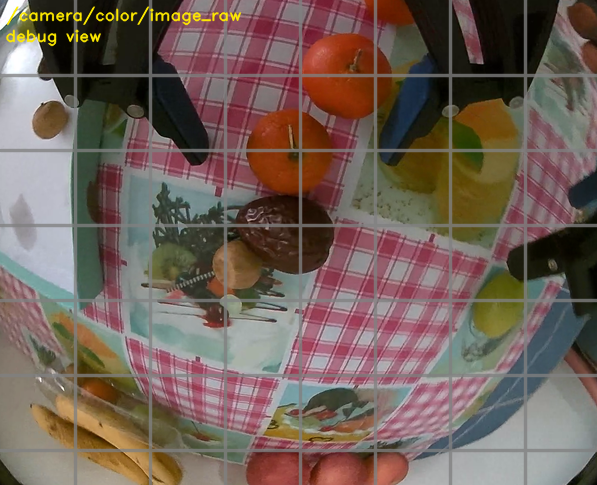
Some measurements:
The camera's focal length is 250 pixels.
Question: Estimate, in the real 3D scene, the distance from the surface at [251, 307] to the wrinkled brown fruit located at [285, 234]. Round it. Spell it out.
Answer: Six centimetres

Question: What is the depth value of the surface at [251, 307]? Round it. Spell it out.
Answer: Fourteen centimetres

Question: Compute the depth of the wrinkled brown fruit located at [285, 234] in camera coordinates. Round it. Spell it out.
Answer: Ten centimetres

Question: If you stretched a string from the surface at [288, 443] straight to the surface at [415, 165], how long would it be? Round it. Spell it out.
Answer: Twenty-nine centimetres

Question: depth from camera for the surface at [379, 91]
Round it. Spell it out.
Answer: Eight centimetres

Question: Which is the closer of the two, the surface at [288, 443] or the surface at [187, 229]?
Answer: The surface at [187, 229]

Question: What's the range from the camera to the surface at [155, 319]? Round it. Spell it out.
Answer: Fourteen centimetres

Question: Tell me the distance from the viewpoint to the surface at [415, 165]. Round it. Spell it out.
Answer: Eleven centimetres

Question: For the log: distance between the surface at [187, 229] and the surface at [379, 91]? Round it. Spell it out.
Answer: Eleven centimetres

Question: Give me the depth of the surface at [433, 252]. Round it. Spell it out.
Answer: Thirteen centimetres

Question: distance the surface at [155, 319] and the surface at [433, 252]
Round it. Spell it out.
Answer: Eighteen centimetres

